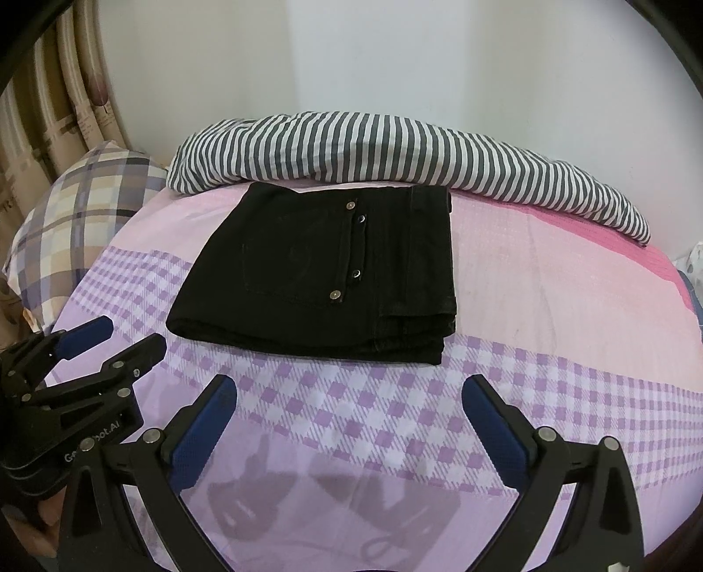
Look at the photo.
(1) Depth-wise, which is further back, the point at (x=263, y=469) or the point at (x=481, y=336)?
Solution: The point at (x=481, y=336)
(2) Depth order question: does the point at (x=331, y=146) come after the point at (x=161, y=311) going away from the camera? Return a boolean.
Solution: True
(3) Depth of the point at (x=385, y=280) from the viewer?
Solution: 0.222 m
